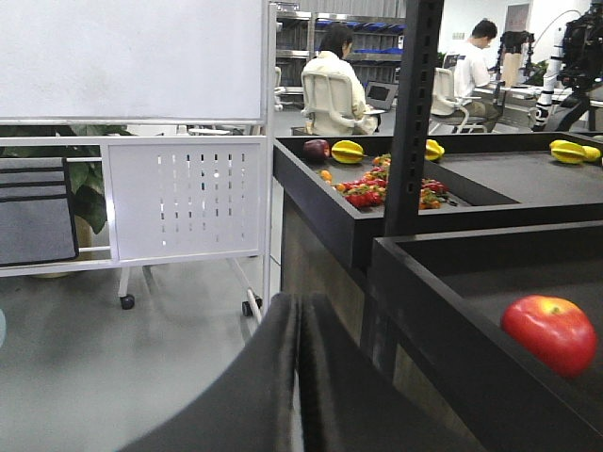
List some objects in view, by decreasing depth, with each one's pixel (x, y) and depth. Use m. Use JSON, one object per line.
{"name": "red apple", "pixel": [316, 151], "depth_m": 1.552}
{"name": "white pegboard rack", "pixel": [173, 199], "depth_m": 1.430}
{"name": "red chili pepper bunch", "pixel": [363, 192], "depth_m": 1.202}
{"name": "red apple", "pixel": [555, 330], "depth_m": 0.557}

